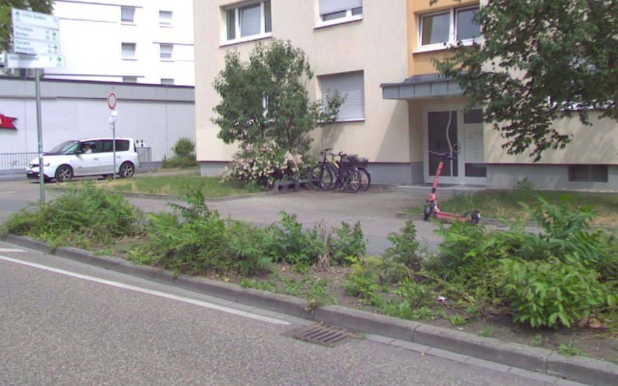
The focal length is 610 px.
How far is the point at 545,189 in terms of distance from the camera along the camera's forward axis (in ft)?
46.5

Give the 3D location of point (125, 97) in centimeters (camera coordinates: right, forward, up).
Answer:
(-951, 3066, 481)

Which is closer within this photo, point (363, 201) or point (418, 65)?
point (363, 201)

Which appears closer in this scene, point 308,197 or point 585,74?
point 585,74

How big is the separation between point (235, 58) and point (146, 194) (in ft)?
19.2

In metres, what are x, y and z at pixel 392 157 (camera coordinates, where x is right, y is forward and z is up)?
(2.21, 16.52, 0.93)

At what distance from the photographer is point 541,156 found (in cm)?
1153

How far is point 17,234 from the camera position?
10018 millimetres

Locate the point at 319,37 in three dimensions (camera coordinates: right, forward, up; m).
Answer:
(0.30, 17.75, 4.46)

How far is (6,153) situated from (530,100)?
2301 cm

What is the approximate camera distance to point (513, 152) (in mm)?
14473

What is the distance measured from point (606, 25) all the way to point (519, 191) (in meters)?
5.13

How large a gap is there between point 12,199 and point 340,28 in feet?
37.3

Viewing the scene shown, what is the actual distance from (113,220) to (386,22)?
9726mm

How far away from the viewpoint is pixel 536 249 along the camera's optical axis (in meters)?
5.68

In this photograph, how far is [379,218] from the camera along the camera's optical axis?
12.3 meters

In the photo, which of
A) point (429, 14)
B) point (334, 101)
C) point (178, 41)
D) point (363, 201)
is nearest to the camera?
point (363, 201)

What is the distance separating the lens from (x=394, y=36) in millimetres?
16136

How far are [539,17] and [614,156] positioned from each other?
4.19 metres

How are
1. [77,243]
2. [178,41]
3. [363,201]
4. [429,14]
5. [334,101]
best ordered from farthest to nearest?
[178,41] → [334,101] → [429,14] → [363,201] → [77,243]

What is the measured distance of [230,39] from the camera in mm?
21051

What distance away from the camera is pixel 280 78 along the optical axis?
660 inches

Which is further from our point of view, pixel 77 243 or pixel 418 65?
pixel 418 65
